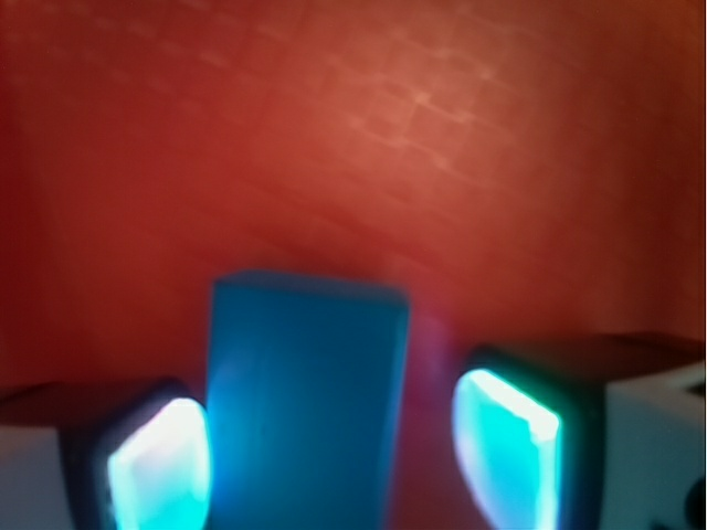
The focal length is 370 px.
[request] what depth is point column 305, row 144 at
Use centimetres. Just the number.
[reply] 7.8
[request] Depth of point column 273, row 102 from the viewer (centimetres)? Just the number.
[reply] 7.7
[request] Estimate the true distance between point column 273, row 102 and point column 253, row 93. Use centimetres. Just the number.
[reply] 0.5
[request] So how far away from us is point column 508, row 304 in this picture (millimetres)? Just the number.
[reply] 82
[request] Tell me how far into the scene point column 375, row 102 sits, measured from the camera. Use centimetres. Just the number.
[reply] 7.7
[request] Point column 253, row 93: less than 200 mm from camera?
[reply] Yes.
